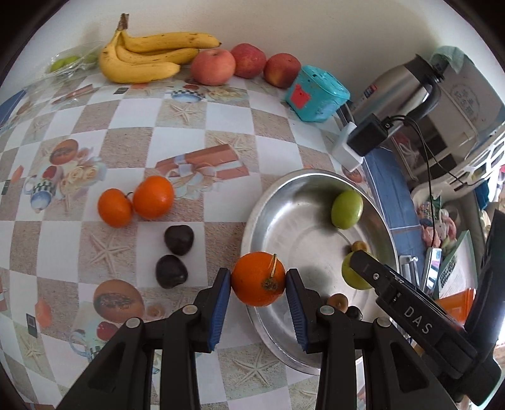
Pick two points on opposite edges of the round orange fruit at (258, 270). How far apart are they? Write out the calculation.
Real size ≈ 3.6 cm
Opposite edges: (258, 251), (258, 307)
Size in the image = 307 - 251 = 56 px
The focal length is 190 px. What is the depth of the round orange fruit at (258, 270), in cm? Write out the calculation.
Distance from the camera = focal length * real size / size in the image = 190 * 3.6 / 56 = 12.2 cm
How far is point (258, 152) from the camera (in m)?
0.232
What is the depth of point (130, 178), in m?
0.167
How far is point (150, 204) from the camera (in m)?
0.140
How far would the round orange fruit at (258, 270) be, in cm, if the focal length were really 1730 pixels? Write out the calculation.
Distance from the camera = focal length * real size / size in the image = 1730 * 3.6 / 56 = 111.2 cm
